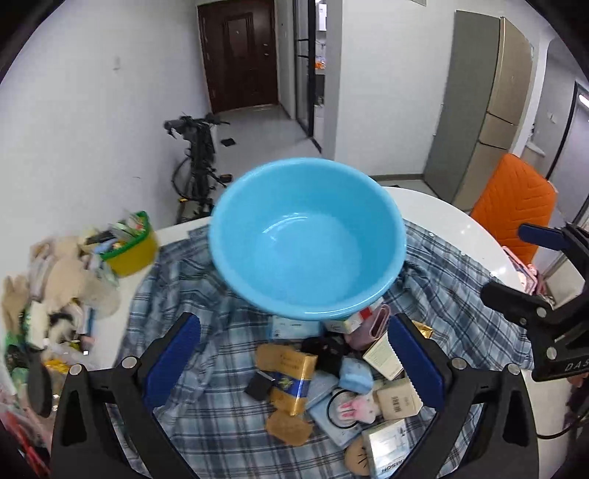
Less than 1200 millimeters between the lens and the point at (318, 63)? no
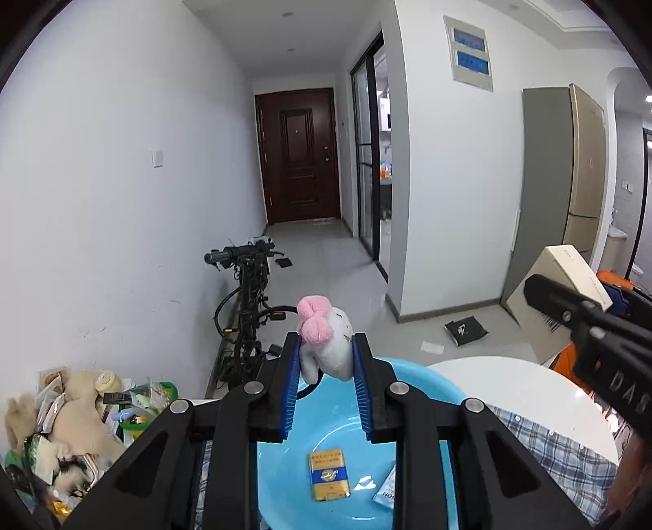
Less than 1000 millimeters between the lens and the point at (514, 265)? no
